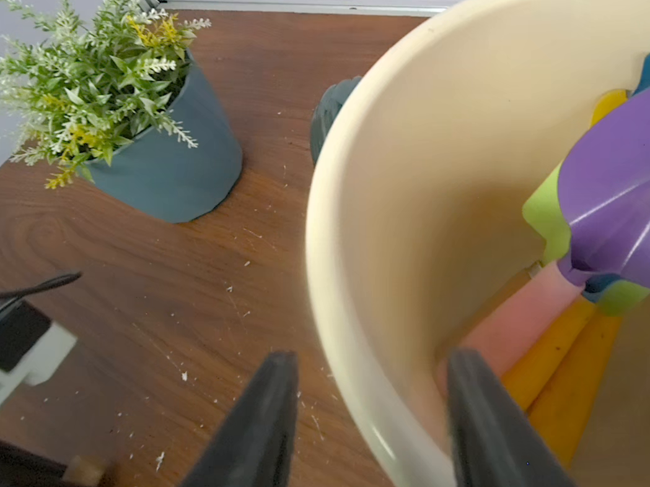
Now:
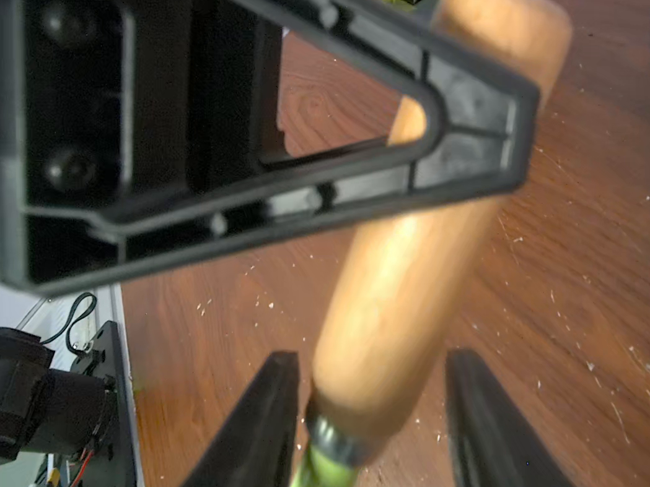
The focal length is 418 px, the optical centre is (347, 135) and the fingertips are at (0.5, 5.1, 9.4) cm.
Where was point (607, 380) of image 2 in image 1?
[309, 400]
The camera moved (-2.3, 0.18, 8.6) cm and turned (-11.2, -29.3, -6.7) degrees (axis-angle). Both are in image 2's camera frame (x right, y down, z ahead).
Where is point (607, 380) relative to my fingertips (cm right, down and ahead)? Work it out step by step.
In image 1: (309, 400)
Lens distortion: small
Corrected for the turn = (309, 400) rotated by (11.2, 29.3, 6.7) degrees = (500, 316)
Shift in x = 500 - 607 = -107 px
Pixels from centre = 500 - 347 = 153 px
Depth = (focal length * move right - pixels from centre * move ahead) / shift = (418 * (-2.3) - 153 * 8.6) / (-107) = (-961.4 - 1315.8) / (-107) = -2277.2 / (-107) = 21.3 cm
Right of the camera ~ 13.2 cm
Down from the camera ~ 11.7 cm
Offset = (right, down, depth) - fingertips = (13.2, 11.7, 21.3) - (0.5, 5.1, 9.4) = (12.7, 6.6, 11.9) cm
Is that point where the fingertips would close? no
